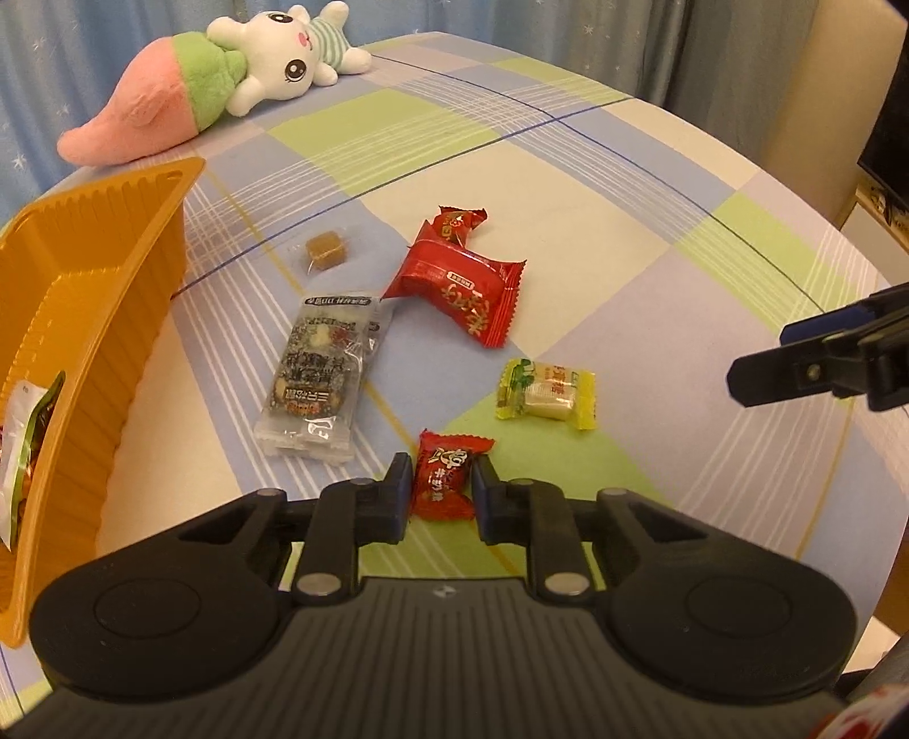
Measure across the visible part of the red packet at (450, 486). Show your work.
Physical size ~ 3.3 cm
Endpoints: (446, 520), (457, 435)
Size in the image = sqrt((457 - 446)**2 + (520 - 435)**2) = 86 px
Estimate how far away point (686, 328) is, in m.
0.212
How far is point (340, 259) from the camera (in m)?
0.239
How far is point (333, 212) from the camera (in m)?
0.268
